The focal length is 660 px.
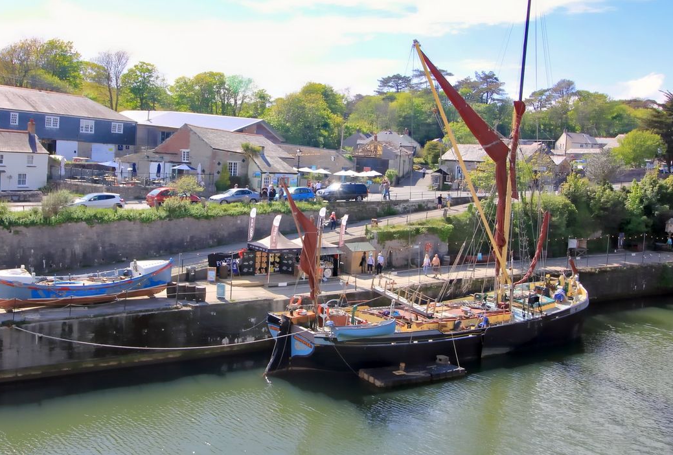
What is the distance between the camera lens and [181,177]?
43.2m

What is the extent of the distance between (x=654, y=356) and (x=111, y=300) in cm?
2340

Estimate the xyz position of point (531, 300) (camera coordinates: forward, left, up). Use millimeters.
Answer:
(29925, -8816, -3295)

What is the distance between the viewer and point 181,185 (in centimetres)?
3633

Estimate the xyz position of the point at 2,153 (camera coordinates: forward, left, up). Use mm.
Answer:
(39452, 20362, 4486)

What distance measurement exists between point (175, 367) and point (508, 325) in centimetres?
1384

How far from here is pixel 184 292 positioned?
25604 mm

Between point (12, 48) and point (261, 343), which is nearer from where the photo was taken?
point (261, 343)

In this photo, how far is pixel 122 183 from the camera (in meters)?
42.6

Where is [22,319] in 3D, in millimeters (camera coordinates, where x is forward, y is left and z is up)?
(22036, 10675, -3137)

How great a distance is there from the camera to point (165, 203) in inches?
1263

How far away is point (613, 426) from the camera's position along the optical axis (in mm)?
22155

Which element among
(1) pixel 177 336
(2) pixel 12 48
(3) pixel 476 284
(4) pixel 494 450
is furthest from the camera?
(2) pixel 12 48

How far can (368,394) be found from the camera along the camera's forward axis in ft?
77.1

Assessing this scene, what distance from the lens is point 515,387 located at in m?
25.5

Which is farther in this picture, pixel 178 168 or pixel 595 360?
pixel 178 168

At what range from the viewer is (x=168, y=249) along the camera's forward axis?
3206cm

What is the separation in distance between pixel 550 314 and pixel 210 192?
23666 mm

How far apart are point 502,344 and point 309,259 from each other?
9.32m

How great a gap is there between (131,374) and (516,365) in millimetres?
15713

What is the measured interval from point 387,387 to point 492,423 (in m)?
3.87

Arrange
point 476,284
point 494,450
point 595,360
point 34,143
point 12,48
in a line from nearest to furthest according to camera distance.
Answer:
point 494,450 < point 595,360 < point 476,284 < point 34,143 < point 12,48

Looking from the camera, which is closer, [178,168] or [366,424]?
[366,424]
